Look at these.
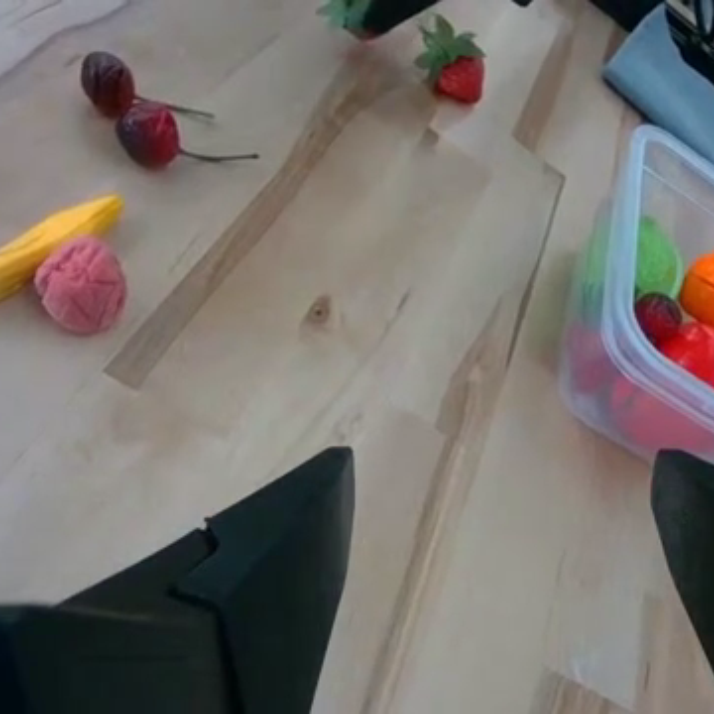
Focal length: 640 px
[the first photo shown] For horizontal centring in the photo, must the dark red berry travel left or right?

right

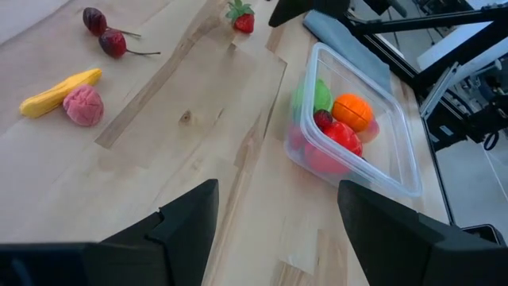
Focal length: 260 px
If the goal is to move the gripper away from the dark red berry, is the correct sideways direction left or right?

right

